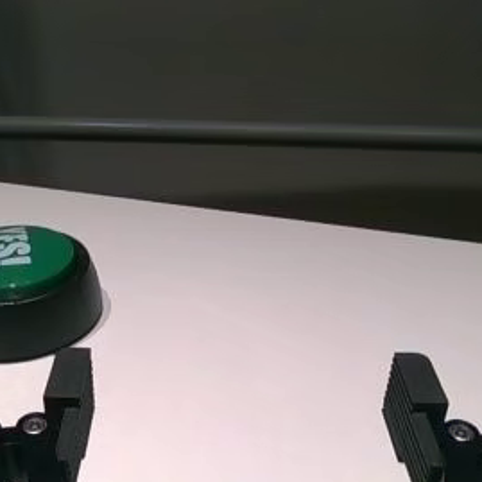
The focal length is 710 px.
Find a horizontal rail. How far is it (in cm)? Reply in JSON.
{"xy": [334, 138], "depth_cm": 73.9}
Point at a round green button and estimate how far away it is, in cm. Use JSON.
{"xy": [13, 292], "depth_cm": 31.7}
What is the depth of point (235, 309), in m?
0.367
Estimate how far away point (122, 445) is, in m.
0.284
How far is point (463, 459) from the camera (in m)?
0.136
